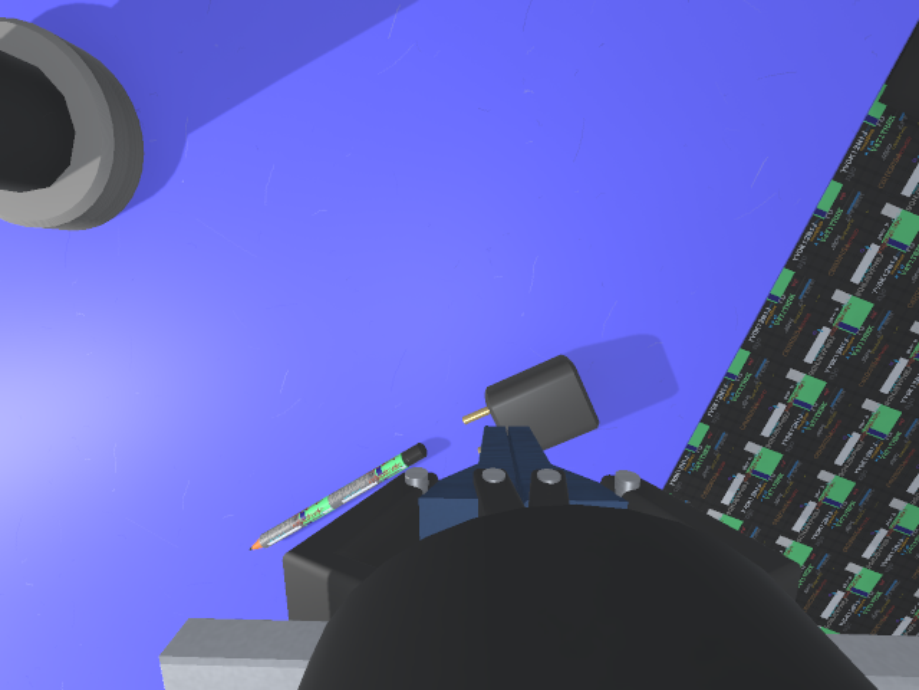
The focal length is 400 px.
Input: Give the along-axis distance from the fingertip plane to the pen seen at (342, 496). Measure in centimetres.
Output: 9.9 cm.
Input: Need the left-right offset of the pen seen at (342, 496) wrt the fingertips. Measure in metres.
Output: Left by 0.082 m.
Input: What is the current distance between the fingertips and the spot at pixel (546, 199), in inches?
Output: 5.4 in.
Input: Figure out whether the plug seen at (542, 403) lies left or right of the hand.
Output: Right.
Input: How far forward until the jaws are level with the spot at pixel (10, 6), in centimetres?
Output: 11.4 cm.
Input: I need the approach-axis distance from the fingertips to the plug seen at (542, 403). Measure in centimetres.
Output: 8.2 cm.
